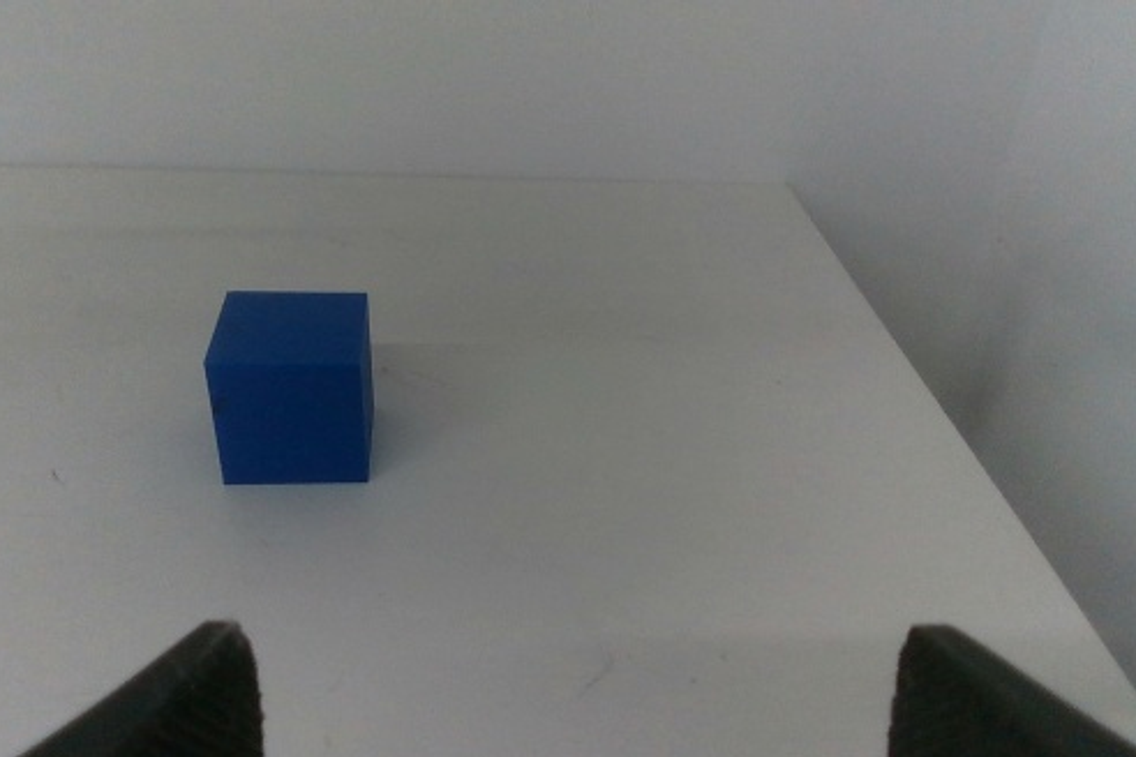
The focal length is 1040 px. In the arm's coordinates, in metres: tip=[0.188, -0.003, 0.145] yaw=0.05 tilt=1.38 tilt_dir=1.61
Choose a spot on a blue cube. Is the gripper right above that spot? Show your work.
Blue cube: at (287, 365)
Spot straight below the gripper: below the picture
Gap right in the picture ≈ -0.084 m
Gap up in the picture ≈ 0.223 m
Picture right, in the arm's axes = (cos(yaw), sin(yaw)) = (cos(0.05), sin(0.05)) = (0.999, 0.050)
Picture up, in the arm's axes = (-sin(yaw), cos(yaw)) = (-0.050, 0.999)
Move = gap right × picture right + gap up × picture up = -0.084 × (0.999, 0.050) + 0.223 × (-0.050, 0.999) = (-0.095, 0.219) m
Target = tip + move = (0.188, -0.003) + (-0.095, 0.219) = (0.093, 0.216) m
Length of the move = √((-0.095)² + 0.219²) = 0.239 m
Lined up (within 0.02 m)? 0.239 ≥ 0.02, so no
